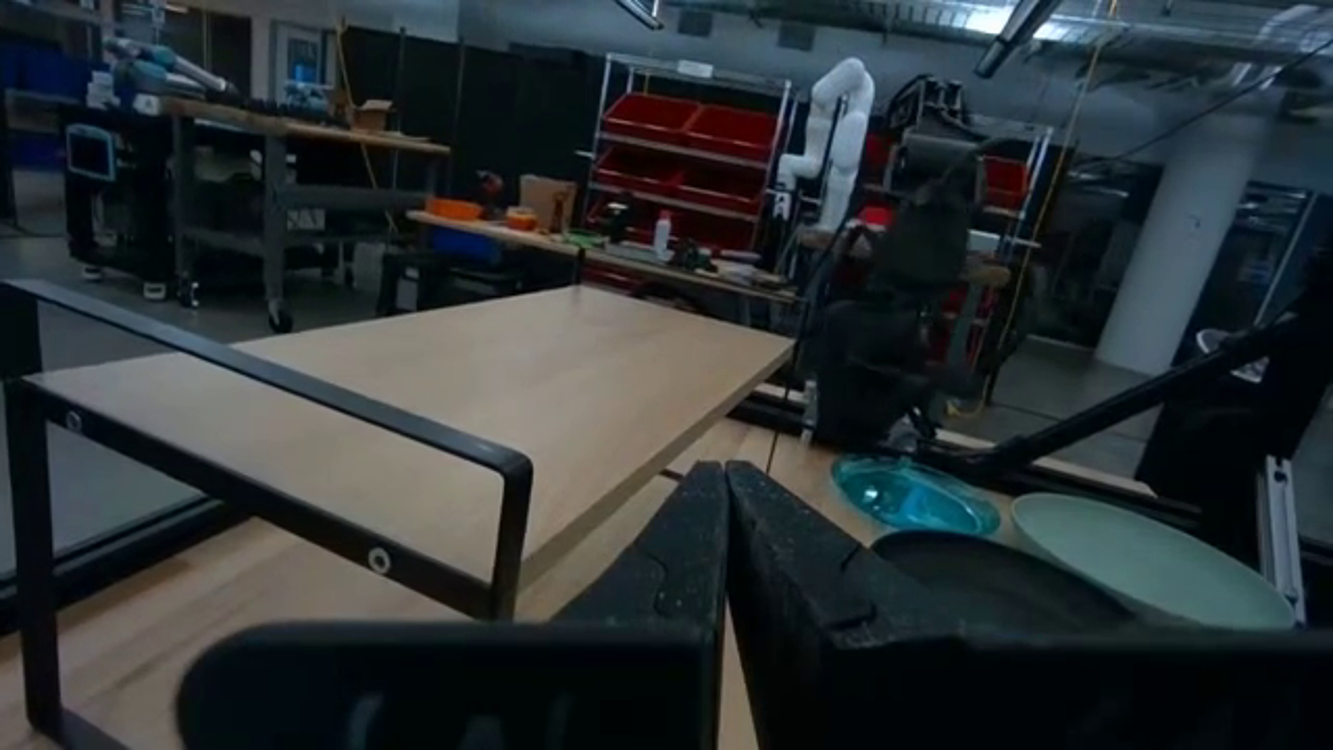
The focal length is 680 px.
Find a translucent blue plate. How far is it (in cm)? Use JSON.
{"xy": [909, 496], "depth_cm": 63.2}
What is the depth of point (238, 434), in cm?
22.3
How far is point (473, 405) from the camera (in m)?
0.280
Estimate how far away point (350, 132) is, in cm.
338.0
